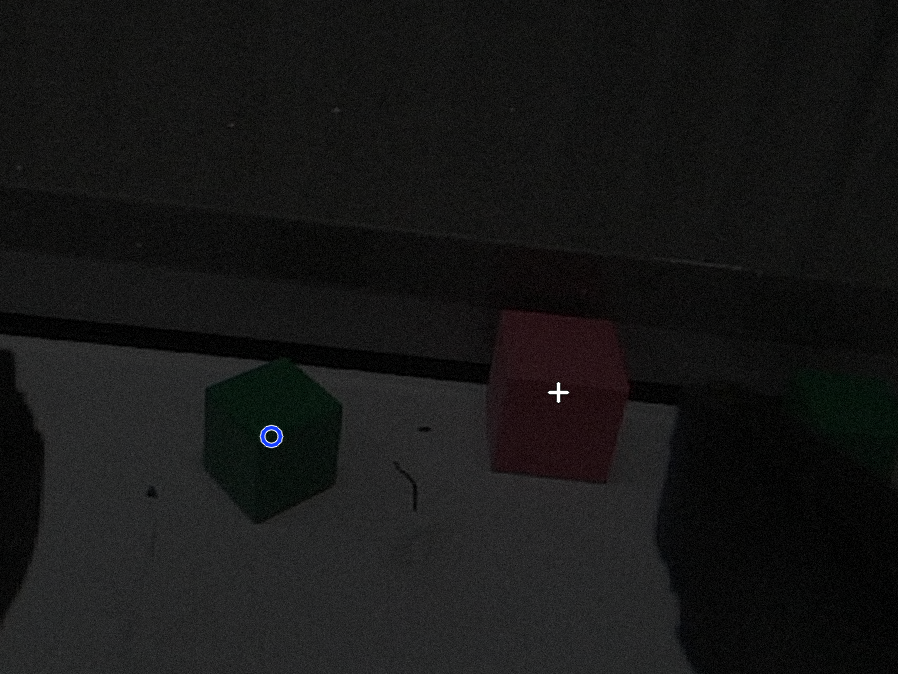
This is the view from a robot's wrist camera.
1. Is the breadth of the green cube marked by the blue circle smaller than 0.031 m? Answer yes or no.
no
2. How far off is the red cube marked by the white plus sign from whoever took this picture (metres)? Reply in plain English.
The depth is 0.504 m.
